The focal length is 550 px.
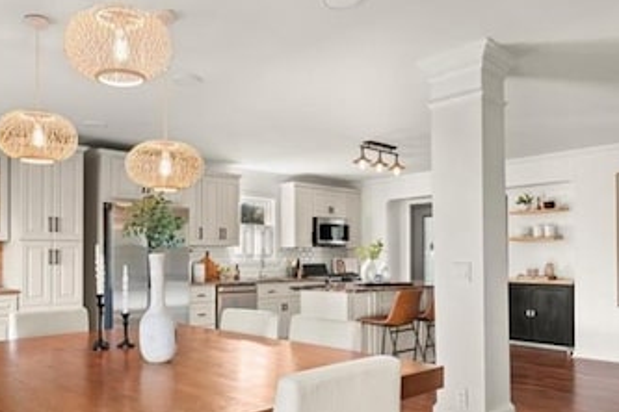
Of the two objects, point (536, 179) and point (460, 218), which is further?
point (536, 179)

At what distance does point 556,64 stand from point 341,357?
2.55 meters

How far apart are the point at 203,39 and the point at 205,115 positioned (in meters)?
1.68

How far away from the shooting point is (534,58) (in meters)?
3.63

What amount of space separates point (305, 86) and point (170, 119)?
148 cm

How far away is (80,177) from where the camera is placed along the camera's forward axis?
5432 millimetres

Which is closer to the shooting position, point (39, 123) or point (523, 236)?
point (39, 123)

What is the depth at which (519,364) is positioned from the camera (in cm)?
602

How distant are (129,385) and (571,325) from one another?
6.09 meters

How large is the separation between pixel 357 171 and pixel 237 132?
2894mm

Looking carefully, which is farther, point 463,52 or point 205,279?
point 205,279

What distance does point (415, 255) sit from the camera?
345 inches

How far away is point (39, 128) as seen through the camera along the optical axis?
9.57 feet

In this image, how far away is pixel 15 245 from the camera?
16.4 feet

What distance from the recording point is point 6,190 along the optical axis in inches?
196

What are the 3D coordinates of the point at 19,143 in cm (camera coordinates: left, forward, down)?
(155, 290, -33)

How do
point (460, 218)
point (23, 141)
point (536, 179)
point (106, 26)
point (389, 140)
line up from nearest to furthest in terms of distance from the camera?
point (106, 26) → point (23, 141) → point (460, 218) → point (389, 140) → point (536, 179)

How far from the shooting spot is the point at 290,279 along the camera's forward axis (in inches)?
293

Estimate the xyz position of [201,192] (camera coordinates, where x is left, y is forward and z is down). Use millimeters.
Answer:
(1301, 6553, -149)

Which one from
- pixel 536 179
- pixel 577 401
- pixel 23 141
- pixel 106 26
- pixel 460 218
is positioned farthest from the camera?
pixel 536 179

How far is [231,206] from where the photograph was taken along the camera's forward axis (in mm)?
6881

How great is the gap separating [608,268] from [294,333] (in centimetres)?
480

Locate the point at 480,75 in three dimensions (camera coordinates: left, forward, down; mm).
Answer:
(-969, 3348, -738)
